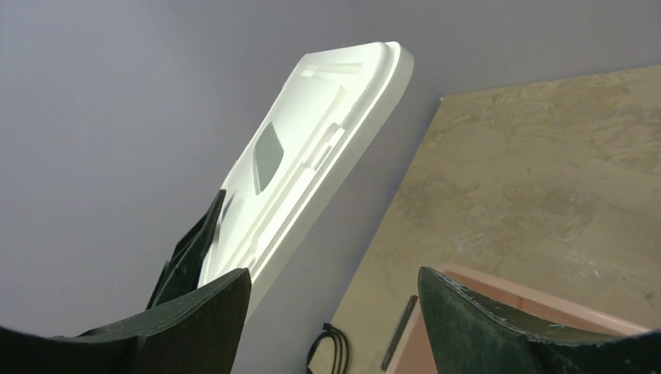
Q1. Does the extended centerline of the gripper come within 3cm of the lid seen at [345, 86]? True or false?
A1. false

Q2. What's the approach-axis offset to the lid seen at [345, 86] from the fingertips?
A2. 3.8in

